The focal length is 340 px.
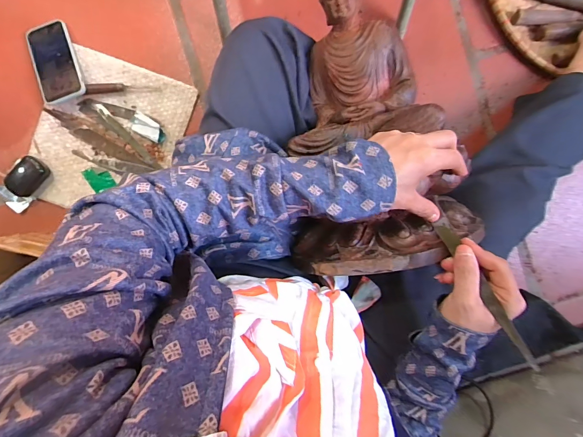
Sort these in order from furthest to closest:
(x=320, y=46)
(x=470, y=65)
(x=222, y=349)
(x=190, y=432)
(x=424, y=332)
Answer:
1. (x=470, y=65)
2. (x=320, y=46)
3. (x=424, y=332)
4. (x=222, y=349)
5. (x=190, y=432)

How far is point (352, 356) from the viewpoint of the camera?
33.9cm

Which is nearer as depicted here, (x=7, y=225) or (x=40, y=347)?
(x=40, y=347)

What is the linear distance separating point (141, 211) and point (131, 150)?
0.440 metres

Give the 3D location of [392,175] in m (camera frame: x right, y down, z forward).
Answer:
(0.091, -0.038, 0.308)

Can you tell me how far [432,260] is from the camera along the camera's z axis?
36.3 centimetres

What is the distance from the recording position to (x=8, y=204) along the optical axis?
673 millimetres

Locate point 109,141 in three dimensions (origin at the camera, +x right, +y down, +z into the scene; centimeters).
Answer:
(-35.3, -14.9, 66.7)

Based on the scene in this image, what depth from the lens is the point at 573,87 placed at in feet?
1.662

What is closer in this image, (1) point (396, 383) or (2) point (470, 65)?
(1) point (396, 383)

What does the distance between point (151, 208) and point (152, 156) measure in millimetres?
415

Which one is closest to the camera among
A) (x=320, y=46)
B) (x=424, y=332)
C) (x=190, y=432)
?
(x=190, y=432)

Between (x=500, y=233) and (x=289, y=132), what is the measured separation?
1.098 feet

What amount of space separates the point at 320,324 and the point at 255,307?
91mm

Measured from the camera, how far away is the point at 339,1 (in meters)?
0.432

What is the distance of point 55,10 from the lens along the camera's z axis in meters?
0.663

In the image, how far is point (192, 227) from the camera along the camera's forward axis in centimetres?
31.1

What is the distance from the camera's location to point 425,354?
38.5 cm

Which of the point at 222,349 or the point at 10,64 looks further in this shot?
the point at 10,64

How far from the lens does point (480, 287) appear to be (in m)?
0.344

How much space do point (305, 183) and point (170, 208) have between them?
0.122 metres

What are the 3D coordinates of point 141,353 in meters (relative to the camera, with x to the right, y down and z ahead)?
(-0.092, 0.083, 0.210)

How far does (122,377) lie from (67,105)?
67.3cm
